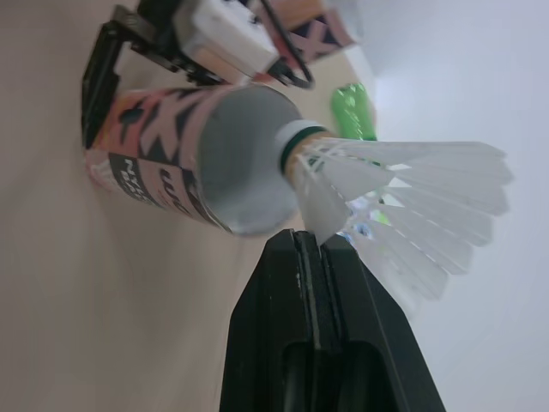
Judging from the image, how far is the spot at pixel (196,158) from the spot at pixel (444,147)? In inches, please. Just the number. 3.5
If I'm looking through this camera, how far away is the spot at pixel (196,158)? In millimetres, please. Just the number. 134
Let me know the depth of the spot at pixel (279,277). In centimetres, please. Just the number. 6.7
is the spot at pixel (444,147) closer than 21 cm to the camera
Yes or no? Yes
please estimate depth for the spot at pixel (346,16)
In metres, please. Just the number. 0.279
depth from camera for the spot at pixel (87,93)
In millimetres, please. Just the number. 194
